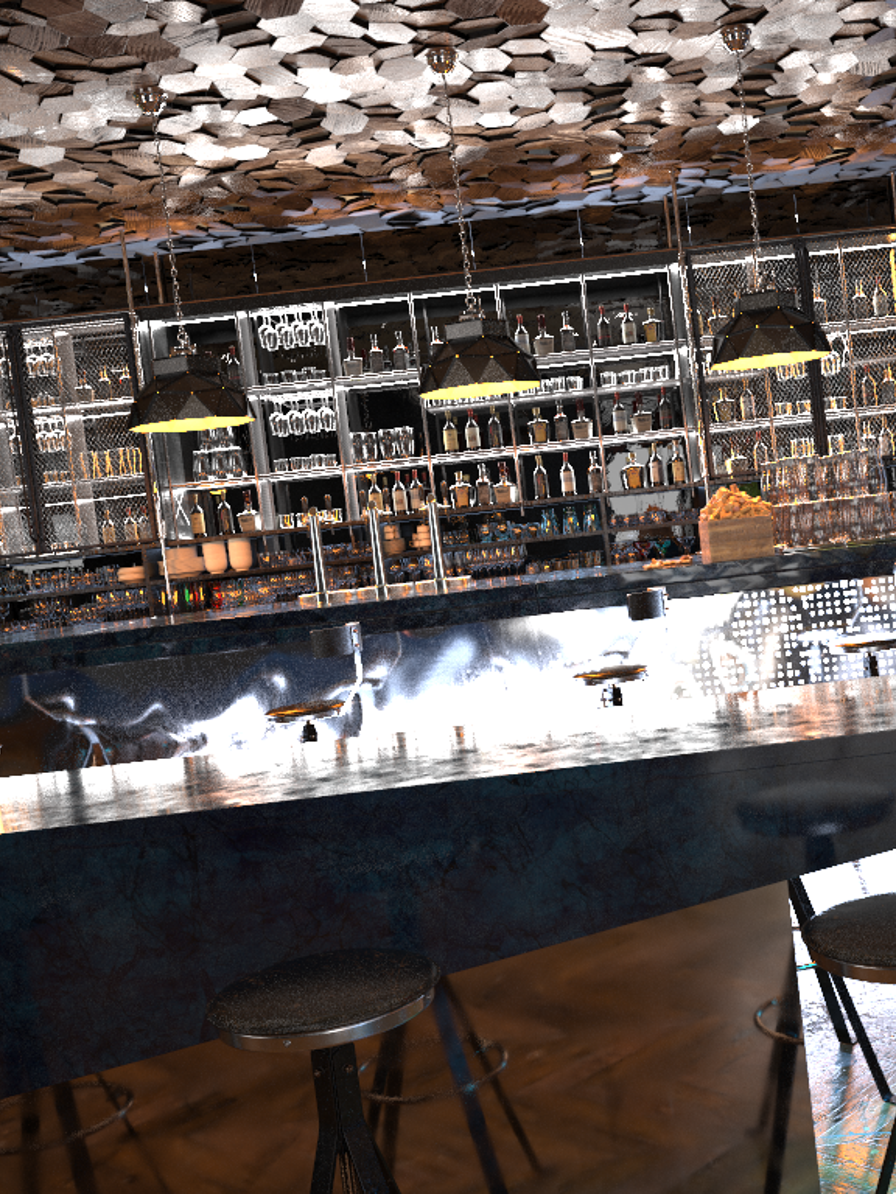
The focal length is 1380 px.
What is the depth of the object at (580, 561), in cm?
914.1
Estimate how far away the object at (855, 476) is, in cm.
627.0
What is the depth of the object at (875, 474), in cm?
627.7
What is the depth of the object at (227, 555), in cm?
903.7
